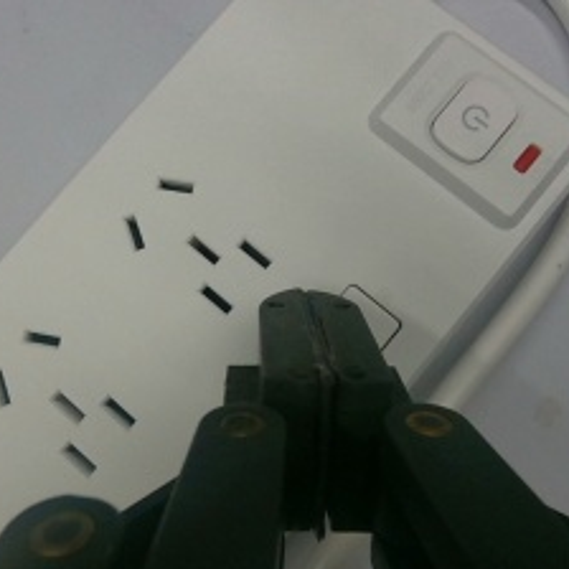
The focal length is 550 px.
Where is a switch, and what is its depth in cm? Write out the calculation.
Pixel: (476, 120)
Edge pixels: (450, 150), (500, 89)
Apparent span = sqrt((500 - 450)^2 + (150 - 89)^2) = 79 px
Physical span ≈ 1.7 cm
Depth = focal length * physical span / apparent span = 550 * 1.7 / 79 = 11.8 cm
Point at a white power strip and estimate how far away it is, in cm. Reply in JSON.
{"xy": [349, 153], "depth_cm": 12.0}
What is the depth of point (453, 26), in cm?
12.2
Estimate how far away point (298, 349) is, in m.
0.081
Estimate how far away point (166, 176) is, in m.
0.124
